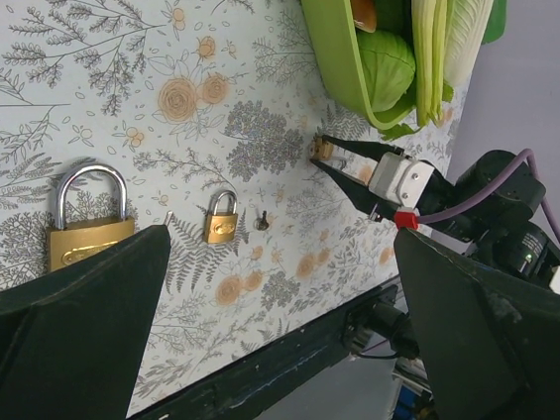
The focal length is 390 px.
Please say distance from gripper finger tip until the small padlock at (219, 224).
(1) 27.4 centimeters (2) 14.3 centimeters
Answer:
1
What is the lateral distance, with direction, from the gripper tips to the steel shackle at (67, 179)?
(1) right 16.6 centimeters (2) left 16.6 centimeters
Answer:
2
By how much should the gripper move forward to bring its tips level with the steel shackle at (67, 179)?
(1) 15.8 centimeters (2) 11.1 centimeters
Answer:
2
